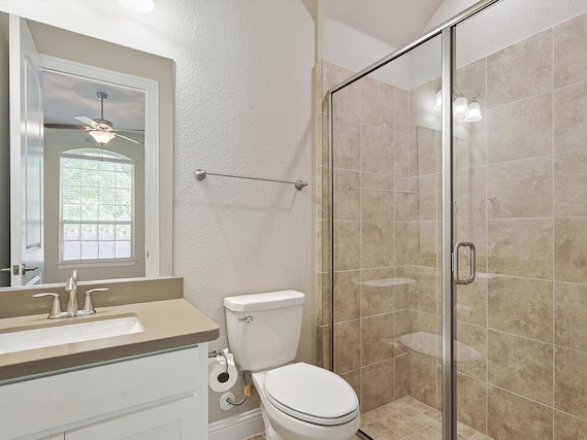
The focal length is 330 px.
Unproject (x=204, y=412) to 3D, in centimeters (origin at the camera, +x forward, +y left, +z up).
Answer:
(106, 29, -62)

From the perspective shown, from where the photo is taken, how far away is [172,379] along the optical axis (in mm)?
1003

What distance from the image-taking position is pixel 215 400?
1.69 metres

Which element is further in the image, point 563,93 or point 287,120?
point 287,120

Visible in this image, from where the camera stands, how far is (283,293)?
5.97 feet

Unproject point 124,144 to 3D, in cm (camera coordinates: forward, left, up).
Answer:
(147, 76, 34)

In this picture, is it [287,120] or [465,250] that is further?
[287,120]

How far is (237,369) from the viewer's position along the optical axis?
1709mm

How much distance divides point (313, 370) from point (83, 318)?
100 centimetres

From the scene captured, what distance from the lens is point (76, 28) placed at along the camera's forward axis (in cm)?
138

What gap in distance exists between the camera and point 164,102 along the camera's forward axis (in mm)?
1560

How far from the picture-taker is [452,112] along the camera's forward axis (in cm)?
147

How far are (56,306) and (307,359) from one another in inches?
54.3

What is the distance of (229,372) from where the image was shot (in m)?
1.41

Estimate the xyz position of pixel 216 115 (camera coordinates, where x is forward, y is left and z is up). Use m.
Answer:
(1.70, 0.40, 0.54)

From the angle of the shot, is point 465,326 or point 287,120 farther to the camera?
point 287,120

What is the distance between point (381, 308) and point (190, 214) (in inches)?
45.2

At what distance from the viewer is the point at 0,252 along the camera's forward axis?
4.02 feet

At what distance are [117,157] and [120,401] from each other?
3.29 feet

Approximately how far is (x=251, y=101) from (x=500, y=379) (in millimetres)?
1900

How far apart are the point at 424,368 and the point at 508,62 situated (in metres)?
1.51
